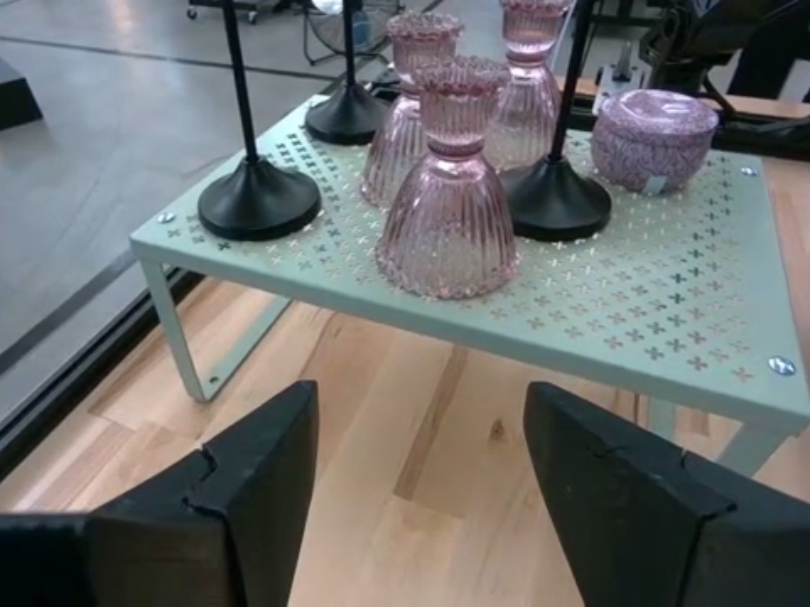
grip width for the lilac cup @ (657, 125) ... 6 centimeters
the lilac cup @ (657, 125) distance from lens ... 29 centimeters
